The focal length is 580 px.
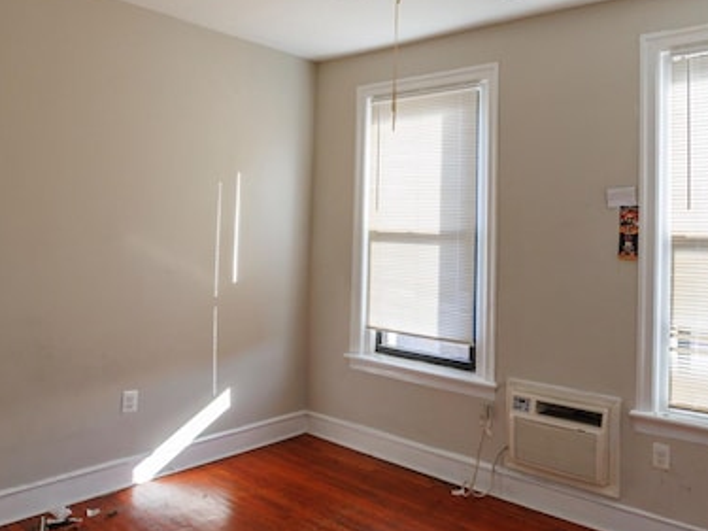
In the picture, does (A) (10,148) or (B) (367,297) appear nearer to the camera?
(A) (10,148)

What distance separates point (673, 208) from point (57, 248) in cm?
305

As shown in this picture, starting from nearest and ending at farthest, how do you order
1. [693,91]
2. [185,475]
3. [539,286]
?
1. [693,91]
2. [539,286]
3. [185,475]

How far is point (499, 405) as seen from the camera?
3.17 meters

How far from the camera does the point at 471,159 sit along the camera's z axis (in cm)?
334

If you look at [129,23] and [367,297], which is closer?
[129,23]

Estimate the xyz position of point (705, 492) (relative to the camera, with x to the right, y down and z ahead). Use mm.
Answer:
(1573, 1016, 2398)

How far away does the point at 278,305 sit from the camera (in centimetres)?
412

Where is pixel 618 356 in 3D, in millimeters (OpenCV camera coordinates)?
(1293, 442, 2663)

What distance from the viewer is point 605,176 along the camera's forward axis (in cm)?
271

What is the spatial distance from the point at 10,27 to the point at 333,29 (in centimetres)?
161

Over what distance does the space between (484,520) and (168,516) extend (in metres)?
1.58

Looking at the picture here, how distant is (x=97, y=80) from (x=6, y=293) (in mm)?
1173

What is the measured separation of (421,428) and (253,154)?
208cm

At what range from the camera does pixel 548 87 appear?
2.93 meters

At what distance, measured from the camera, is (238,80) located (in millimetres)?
3815

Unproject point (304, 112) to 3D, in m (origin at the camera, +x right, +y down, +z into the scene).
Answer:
(-0.33, -1.10, 4.21)

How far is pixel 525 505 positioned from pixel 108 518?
2.11 m

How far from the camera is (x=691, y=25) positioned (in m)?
2.44

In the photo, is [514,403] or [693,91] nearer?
[693,91]

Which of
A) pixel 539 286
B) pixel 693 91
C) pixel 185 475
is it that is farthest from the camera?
pixel 185 475

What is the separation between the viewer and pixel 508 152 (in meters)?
3.09

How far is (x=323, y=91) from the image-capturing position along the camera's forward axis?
421cm
